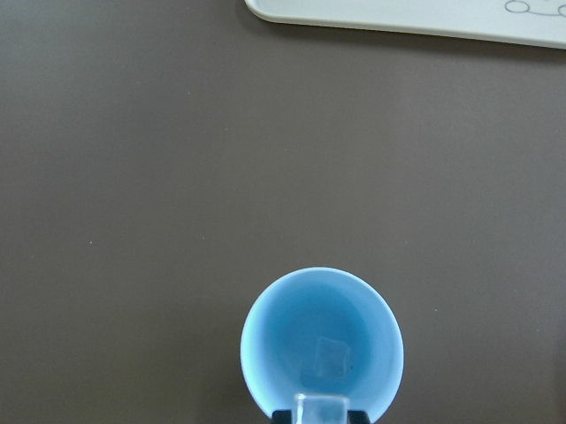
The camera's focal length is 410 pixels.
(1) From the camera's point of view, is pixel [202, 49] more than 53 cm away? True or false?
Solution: False
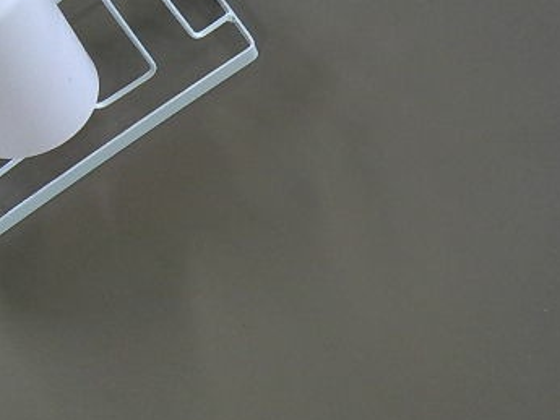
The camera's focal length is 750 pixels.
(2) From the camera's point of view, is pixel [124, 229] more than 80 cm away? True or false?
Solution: False
